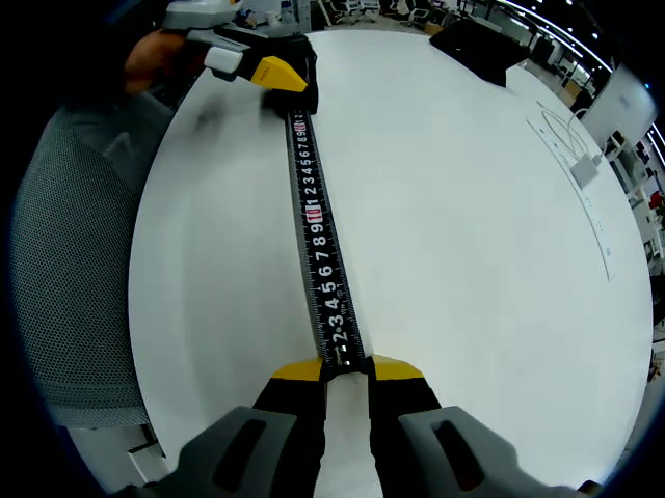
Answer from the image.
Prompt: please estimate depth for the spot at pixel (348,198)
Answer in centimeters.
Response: Relative to the camera, the spot at pixel (348,198) sits at a depth of 16.3cm.

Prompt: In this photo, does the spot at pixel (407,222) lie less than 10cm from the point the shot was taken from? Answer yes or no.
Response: no

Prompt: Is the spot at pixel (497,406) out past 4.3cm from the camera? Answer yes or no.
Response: yes

